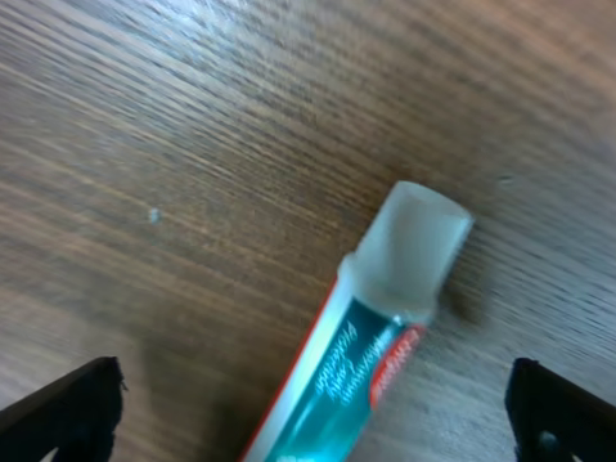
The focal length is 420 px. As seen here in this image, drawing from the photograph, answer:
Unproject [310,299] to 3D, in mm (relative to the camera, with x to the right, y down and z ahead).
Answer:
(1, 17, 104)

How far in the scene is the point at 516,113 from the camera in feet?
0.290

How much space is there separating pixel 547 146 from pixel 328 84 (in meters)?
0.050

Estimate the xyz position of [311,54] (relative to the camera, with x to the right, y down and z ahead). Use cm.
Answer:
(0.1, -3.6, 8.6)

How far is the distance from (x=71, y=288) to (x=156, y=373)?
0.102 feet

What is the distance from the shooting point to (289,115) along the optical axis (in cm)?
9.0

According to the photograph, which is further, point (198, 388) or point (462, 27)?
point (198, 388)

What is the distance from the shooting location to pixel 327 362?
8.5cm

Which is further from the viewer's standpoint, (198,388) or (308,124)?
(198,388)

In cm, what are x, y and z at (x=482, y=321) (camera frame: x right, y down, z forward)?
(4.5, 2.3, 10.5)

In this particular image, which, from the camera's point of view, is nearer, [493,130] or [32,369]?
[493,130]

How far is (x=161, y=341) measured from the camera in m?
0.110

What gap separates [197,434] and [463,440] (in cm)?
7.6

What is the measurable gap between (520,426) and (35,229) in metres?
0.120

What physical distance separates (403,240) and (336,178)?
0.023 metres

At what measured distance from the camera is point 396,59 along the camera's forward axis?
0.282 feet

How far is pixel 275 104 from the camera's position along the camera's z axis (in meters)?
0.090

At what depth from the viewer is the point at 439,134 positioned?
0.090m

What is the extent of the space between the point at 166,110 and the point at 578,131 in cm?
9.0

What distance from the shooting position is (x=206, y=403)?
0.379 feet

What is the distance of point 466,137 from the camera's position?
3.56 inches
